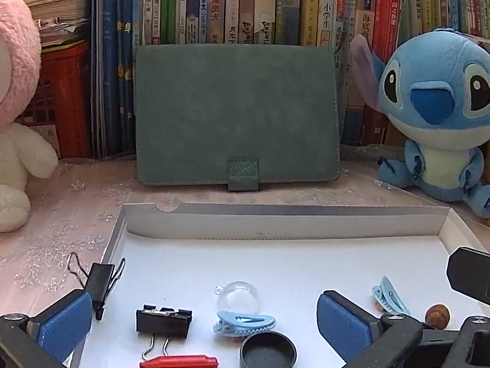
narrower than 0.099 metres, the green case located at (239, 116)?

No

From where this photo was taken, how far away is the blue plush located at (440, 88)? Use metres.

The blue plush located at (440, 88) sits about 0.309 metres away.

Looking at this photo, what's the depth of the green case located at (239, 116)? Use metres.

About 0.394 metres from the camera.

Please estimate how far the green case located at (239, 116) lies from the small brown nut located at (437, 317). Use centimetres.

They're about 27.0 centimetres apart.

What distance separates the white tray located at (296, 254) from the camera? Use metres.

0.309 metres or so.

